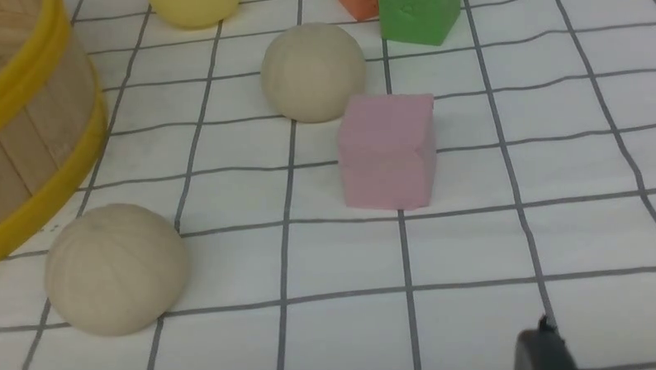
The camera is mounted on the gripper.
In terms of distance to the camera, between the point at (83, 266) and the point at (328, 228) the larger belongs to the point at (328, 228).
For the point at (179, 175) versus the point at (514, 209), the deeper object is the point at (179, 175).
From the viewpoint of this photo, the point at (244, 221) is 13.5 inches away.
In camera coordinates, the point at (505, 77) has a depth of 15.3 inches.
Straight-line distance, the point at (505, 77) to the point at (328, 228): 5.2 inches.
